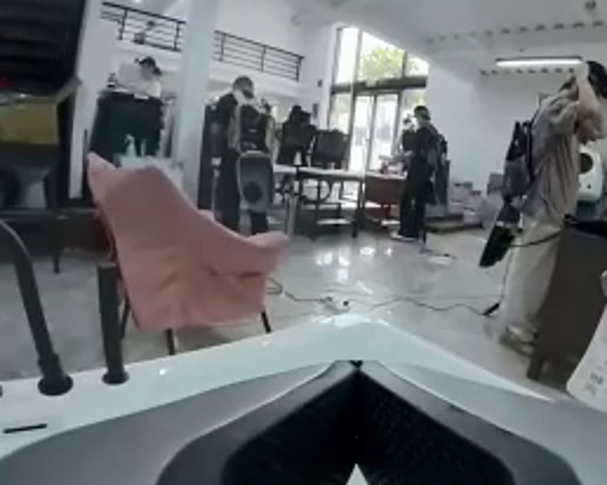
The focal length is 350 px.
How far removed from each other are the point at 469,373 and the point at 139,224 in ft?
3.50

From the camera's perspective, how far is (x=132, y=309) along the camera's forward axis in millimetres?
1318

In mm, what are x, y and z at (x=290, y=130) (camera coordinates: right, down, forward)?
(-175, -1345, 4159)

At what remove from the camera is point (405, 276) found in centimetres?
302.5

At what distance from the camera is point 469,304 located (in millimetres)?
2477

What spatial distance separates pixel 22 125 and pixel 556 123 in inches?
134.64

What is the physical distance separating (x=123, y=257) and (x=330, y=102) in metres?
5.26

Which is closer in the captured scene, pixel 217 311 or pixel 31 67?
pixel 217 311

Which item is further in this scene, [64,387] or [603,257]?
[603,257]

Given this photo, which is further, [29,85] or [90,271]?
[29,85]

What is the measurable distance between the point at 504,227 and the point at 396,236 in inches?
109.26

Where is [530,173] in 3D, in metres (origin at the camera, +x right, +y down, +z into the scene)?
(1.187, -0.338, 1.607)

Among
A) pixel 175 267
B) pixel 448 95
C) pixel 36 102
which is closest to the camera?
pixel 175 267

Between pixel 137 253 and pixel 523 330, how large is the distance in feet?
6.26

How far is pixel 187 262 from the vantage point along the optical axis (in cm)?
122.0

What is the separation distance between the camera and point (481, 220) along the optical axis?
499.9 centimetres

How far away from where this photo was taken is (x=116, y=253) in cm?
130.3

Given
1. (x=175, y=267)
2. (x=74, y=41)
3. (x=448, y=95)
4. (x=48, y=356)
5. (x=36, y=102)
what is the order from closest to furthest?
(x=48, y=356)
(x=175, y=267)
(x=36, y=102)
(x=74, y=41)
(x=448, y=95)

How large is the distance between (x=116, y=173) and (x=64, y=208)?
7.079ft

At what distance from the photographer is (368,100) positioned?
17.259 feet

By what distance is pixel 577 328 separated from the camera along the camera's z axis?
135.6 cm

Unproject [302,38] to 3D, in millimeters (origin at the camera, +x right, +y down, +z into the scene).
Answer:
(-95, -3673, 5789)

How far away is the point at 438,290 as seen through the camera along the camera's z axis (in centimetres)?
272.6
